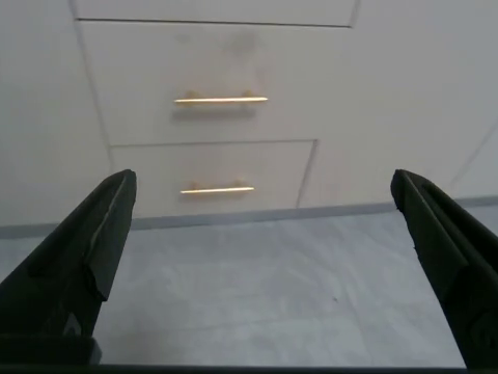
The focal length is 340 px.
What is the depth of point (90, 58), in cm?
50.5
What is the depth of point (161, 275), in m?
0.753
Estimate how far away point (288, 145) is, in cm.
71.0
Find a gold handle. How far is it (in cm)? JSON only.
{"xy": [193, 99], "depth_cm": 58.3}
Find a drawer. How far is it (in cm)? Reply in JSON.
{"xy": [156, 61], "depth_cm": 52.5}
